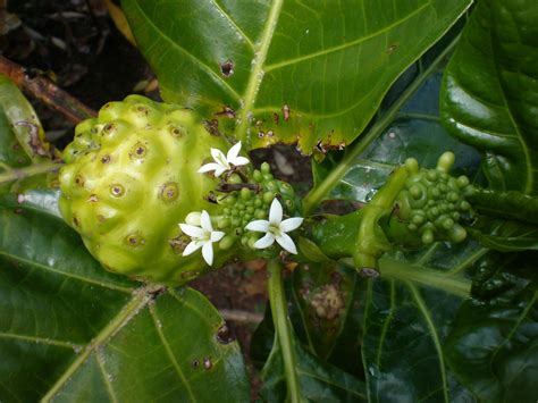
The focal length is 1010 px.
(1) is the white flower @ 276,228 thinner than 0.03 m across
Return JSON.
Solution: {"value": true}
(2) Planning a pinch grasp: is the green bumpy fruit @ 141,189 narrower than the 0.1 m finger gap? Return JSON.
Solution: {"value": true}
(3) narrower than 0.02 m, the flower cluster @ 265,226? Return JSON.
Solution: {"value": false}
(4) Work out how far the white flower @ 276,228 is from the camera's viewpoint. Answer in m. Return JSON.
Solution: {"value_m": 0.300}
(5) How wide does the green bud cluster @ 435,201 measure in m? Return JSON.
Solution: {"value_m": 0.021}
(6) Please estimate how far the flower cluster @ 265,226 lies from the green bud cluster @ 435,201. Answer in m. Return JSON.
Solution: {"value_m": 0.050}
